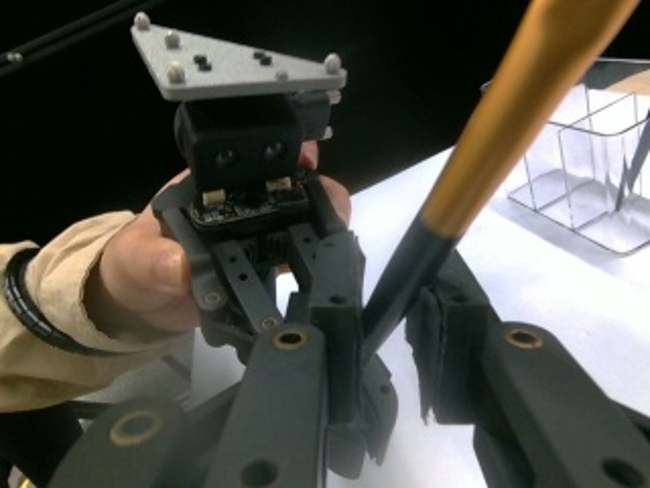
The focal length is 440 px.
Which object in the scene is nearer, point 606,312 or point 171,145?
point 606,312

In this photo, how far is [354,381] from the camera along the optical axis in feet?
0.254

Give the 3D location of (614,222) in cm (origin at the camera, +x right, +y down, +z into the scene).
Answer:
(18.0, -1.3, 26.6)

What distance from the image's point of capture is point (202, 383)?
13.55 inches

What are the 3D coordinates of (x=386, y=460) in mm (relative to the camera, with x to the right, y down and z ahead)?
(32, 112, 227)

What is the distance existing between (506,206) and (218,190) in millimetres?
273

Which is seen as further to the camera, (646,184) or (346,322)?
(646,184)

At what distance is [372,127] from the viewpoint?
893mm

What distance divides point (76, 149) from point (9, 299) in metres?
0.675

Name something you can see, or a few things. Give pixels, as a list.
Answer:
- clear plastic holder (616, 153)

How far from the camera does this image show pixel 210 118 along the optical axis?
15.9 cm

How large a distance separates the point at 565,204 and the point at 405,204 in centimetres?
17.0

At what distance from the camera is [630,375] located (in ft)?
0.686

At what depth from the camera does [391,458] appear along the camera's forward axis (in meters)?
0.228

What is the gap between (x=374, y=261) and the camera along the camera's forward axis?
15.10 inches

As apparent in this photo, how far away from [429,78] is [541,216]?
618 mm

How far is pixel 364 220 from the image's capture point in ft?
1.489

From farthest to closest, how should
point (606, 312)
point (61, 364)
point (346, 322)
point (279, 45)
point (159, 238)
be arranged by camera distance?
point (279, 45)
point (61, 364)
point (606, 312)
point (159, 238)
point (346, 322)
